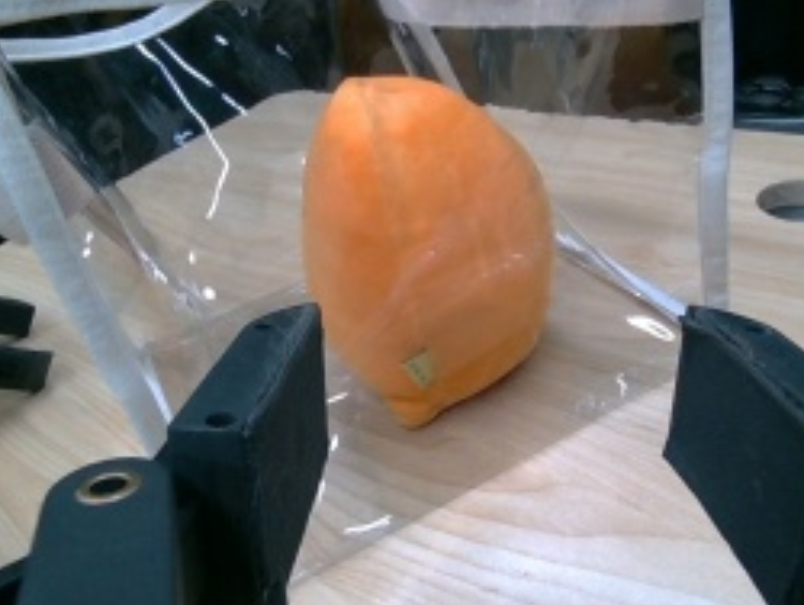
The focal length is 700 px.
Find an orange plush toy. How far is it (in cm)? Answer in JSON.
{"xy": [426, 214], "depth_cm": 25.9}
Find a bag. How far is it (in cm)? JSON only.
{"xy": [146, 69], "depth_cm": 38.5}
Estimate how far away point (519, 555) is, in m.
0.259
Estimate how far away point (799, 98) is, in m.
1.925
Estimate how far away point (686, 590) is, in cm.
23.7
